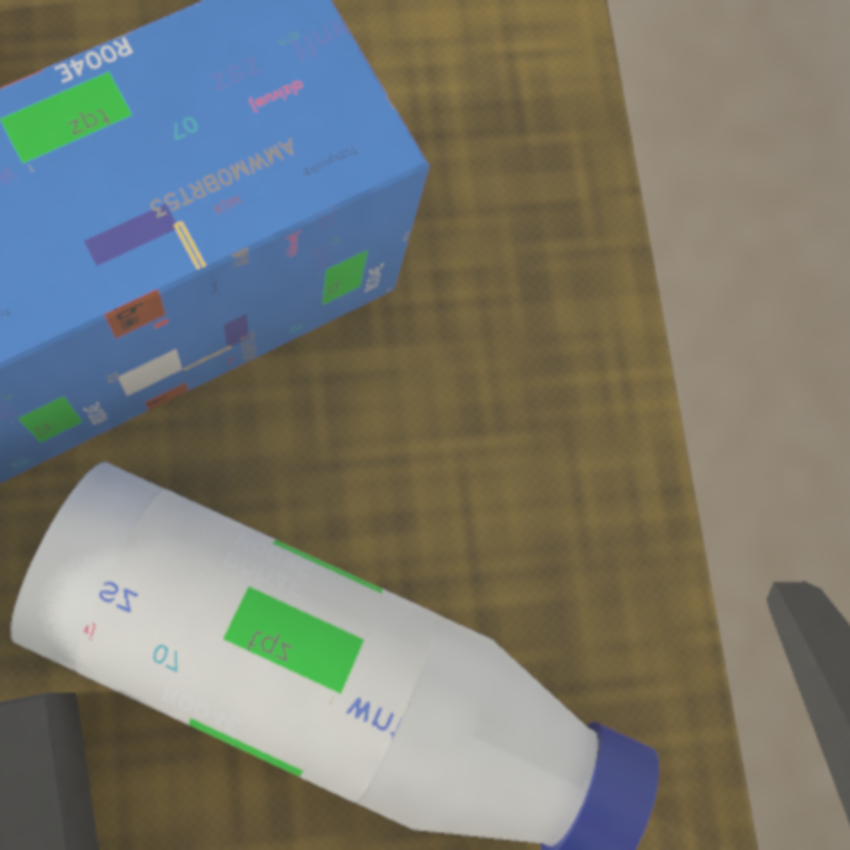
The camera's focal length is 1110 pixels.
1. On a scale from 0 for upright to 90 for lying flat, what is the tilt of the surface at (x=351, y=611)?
53°.
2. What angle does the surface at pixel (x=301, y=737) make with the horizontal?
40°.
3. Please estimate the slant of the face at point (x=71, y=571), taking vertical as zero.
81°.
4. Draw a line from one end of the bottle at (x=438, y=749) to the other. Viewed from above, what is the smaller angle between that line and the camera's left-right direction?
23°.
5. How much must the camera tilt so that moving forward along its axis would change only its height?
16°.
